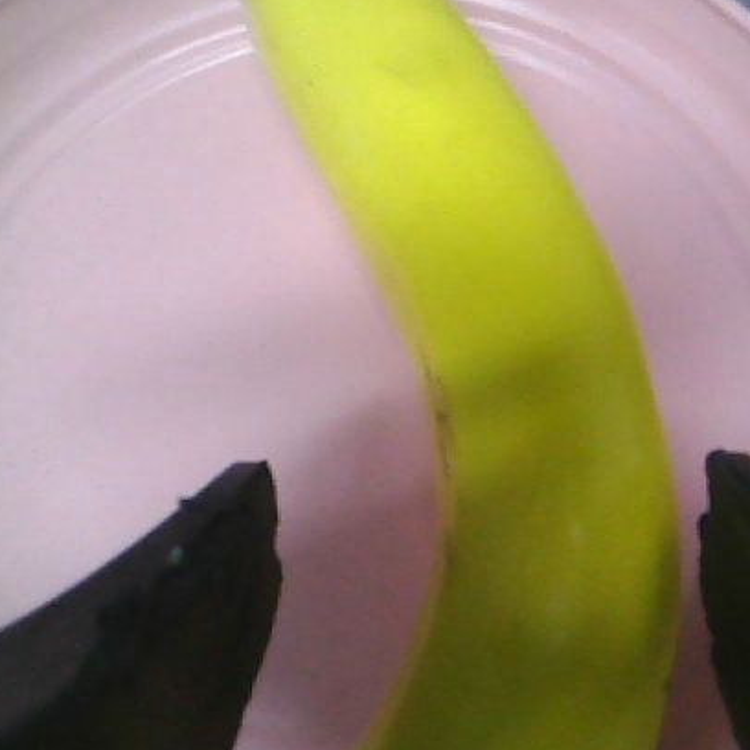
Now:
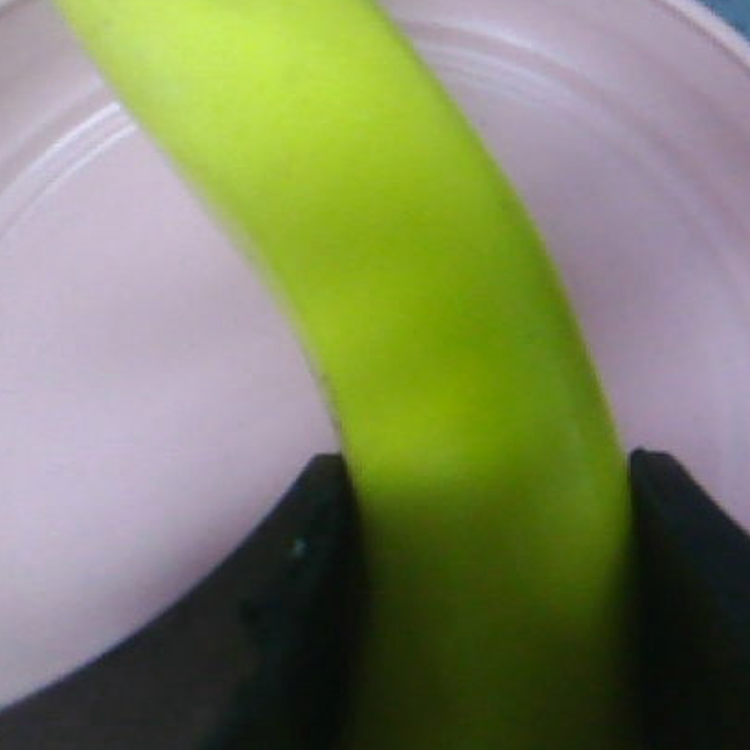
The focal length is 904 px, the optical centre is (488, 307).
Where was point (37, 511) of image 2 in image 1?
[62, 430]
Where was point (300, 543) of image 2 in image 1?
on the gripper
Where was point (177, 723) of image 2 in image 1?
on the gripper
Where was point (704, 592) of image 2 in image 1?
on the gripper
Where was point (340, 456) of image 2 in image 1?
on the gripper
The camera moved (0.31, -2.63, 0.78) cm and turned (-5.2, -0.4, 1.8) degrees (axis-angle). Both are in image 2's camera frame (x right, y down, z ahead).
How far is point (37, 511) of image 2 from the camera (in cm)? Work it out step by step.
Same point in image 1: (62, 430)
Lens distortion: small
With the camera's turn undone = (62, 430) rotated by (5.2, 0.4, -1.8) degrees = (76, 360)
Disparity in y = 360 - 511 = -151 px
Pixels from centre = 360 - 307 = 53 px
Depth = (focal length * move down - pixels from centre * move ahead) / disparity = (904 * (-2.63) - 53 * 0.78) / (-151) = (-2377.52 - 41.34) / (-151) = -2418.86 / (-151) = 16.0 cm
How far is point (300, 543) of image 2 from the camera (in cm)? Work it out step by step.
Same point in image 1: it moves with the camera, so can't triangulate
Depth ≈ 8.8 cm
